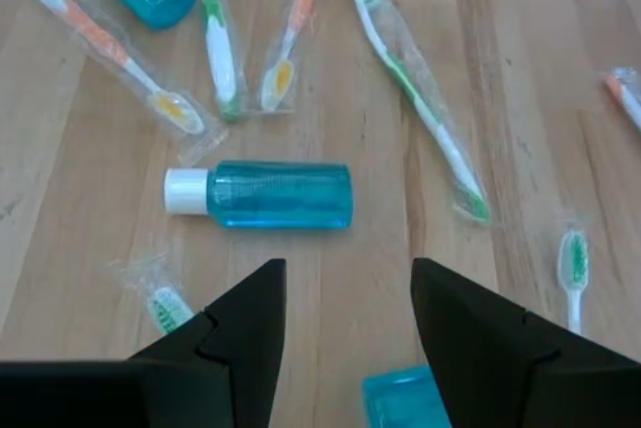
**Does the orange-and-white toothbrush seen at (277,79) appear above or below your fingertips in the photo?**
above

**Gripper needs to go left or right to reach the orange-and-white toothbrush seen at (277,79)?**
left

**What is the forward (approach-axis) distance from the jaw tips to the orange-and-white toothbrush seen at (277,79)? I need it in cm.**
16.2

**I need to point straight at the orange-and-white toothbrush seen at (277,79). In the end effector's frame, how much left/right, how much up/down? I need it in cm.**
left by 2.9, up by 3.7

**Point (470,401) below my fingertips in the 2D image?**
yes

